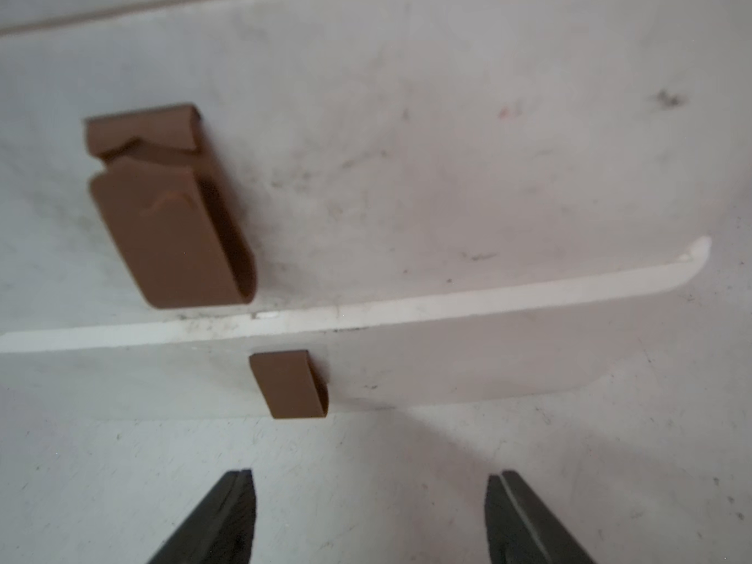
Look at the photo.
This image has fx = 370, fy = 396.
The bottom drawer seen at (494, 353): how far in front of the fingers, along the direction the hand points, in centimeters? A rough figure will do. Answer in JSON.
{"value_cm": 4}
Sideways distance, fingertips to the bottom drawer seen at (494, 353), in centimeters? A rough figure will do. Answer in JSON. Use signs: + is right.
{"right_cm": 4}
